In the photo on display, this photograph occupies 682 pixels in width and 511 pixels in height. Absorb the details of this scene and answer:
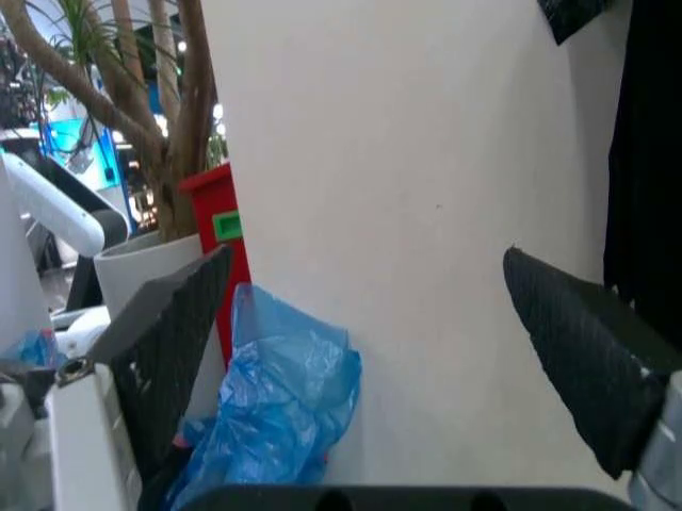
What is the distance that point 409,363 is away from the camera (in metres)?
0.481

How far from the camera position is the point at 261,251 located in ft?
1.602

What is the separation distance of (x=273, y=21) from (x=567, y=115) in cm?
35.4

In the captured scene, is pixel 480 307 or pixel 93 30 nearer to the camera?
pixel 480 307

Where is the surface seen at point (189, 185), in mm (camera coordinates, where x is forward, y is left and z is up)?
(668, 291, 107)

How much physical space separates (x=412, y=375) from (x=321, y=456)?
0.489 feet

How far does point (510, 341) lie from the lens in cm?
44.7

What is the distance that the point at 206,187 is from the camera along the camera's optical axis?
662 millimetres

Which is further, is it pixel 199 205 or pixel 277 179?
pixel 199 205

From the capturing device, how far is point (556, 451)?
0.463 metres

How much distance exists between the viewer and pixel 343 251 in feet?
1.533

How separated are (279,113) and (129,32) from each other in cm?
59.8

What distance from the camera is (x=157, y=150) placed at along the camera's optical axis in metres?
0.865

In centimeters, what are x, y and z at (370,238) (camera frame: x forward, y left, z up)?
(45.7, -4.1, 2.0)

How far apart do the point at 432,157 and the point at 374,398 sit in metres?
0.265

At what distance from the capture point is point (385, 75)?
41.3 centimetres

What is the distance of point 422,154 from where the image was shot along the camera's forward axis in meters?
0.423

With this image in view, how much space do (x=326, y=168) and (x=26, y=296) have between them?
29.22 inches

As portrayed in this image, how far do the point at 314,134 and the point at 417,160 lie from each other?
131 mm

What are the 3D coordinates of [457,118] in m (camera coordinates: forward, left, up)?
(0.408, -0.140, 0.125)
